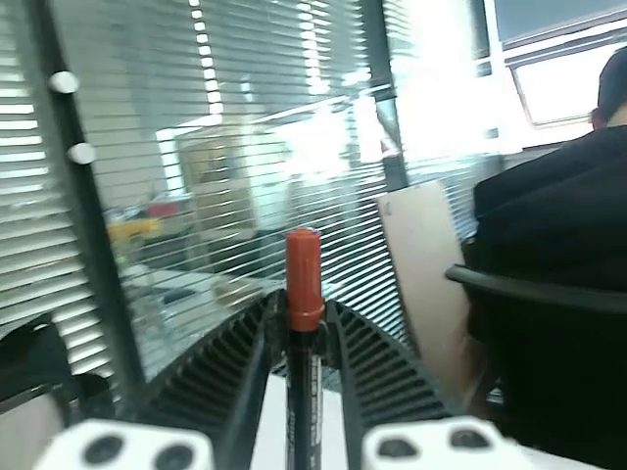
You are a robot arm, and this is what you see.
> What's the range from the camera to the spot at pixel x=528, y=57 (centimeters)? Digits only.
232.1
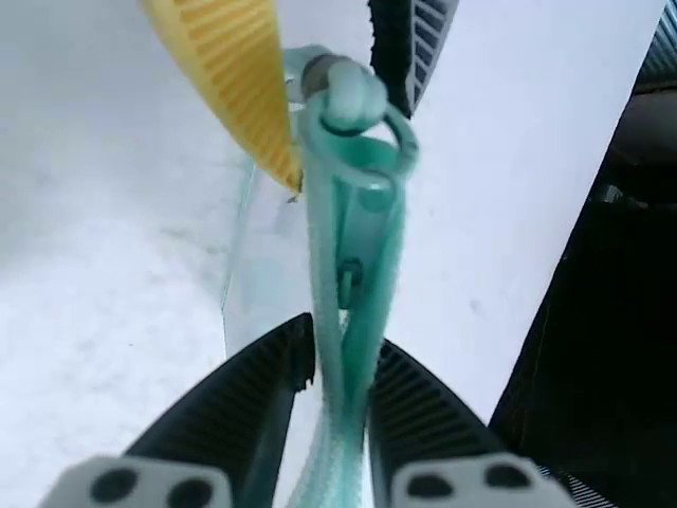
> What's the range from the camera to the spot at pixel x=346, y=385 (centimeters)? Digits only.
12.0
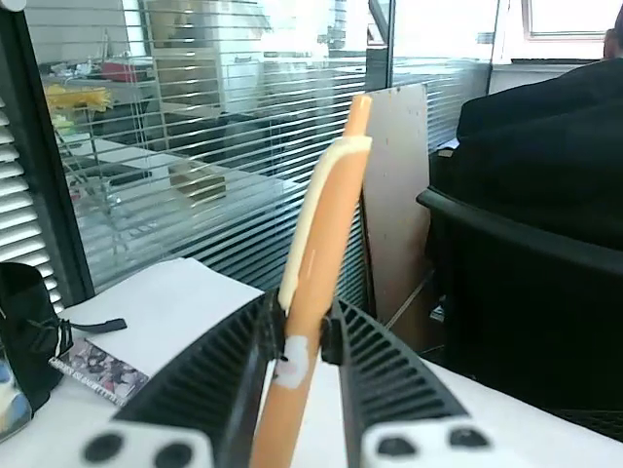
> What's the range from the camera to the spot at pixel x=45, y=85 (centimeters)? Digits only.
61.3
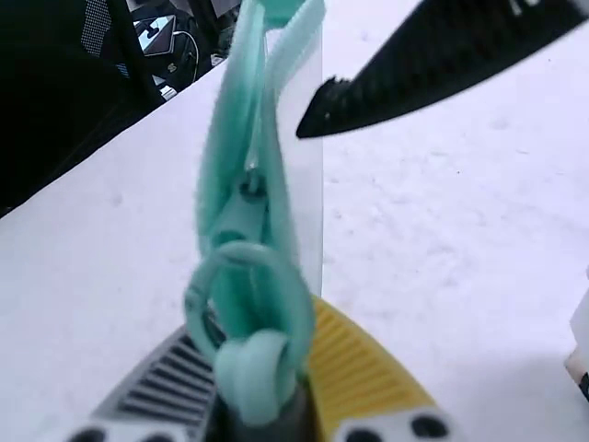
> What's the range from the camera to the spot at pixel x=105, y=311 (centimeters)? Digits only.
36.0
